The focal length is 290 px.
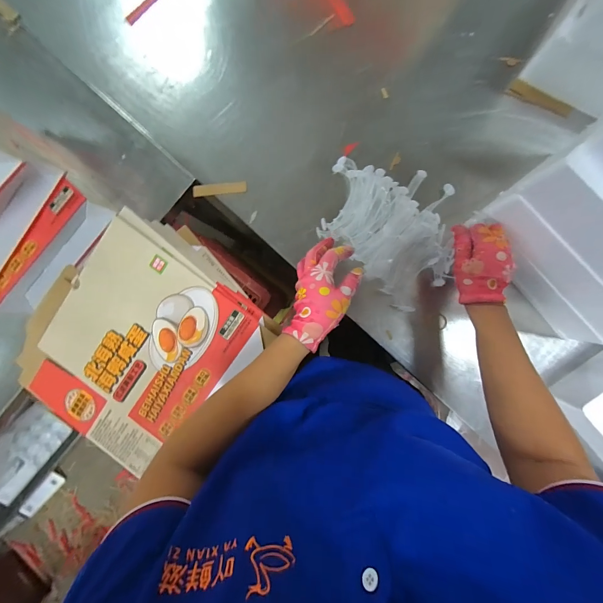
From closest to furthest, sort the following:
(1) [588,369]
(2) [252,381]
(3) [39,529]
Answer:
(2) [252,381]
(1) [588,369]
(3) [39,529]

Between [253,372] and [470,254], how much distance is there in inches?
13.59

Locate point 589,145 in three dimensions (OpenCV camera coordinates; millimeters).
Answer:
(277, -149, 281)

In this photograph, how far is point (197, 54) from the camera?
591 millimetres

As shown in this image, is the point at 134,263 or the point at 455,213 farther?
the point at 455,213

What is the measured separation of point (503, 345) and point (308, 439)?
0.933ft

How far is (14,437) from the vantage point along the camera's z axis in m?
1.312

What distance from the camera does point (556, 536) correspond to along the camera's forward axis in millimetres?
189

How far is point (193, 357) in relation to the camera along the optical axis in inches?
19.40

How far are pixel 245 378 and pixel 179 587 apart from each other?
7.57 inches

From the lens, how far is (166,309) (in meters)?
0.490

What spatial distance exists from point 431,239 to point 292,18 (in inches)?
19.49

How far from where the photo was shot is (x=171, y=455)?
1.035ft

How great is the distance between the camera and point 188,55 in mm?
590

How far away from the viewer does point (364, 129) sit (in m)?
0.536

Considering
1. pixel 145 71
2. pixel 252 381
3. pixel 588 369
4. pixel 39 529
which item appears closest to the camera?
pixel 252 381

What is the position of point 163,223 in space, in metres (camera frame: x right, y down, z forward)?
(-0.266, -0.150, 0.564)

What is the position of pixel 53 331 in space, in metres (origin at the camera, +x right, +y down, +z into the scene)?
(-0.433, 0.052, 0.511)

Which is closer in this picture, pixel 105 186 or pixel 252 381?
pixel 252 381

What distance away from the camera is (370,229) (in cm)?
50.8

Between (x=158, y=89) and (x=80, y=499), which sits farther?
(x=80, y=499)

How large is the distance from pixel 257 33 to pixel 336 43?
6.36 inches

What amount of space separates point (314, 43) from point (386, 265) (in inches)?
17.33
